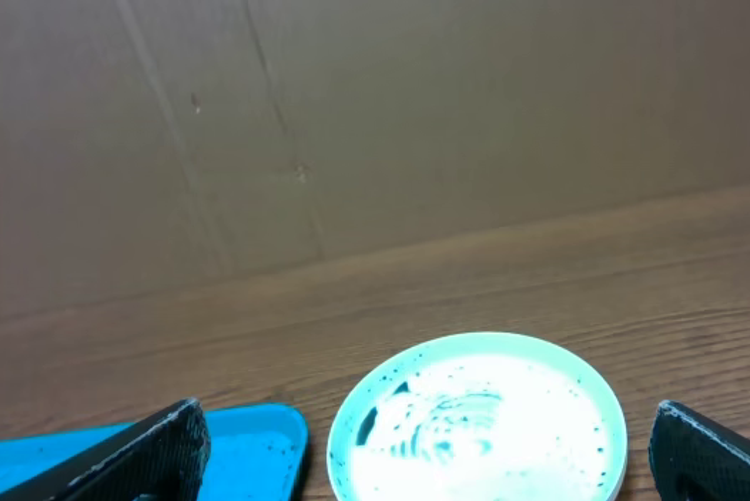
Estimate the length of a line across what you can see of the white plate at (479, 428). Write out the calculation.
Real span ≈ 18.9 cm
Edges: (334, 423), (623, 423)
Span in pixels = 623 − 334 = 289 px
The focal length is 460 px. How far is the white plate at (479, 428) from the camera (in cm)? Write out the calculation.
Depth = focal length × real span ÷ span in pixels = 460 × 18.9 ÷ 289 = 30.1 cm
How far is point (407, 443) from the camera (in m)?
0.311
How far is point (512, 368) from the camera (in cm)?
35.7
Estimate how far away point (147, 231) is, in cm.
63.4
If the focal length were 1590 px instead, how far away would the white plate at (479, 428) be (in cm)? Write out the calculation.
Depth = focal length × real span ÷ span in pixels = 1590 × 18.9 ÷ 289 = 104.0 cm
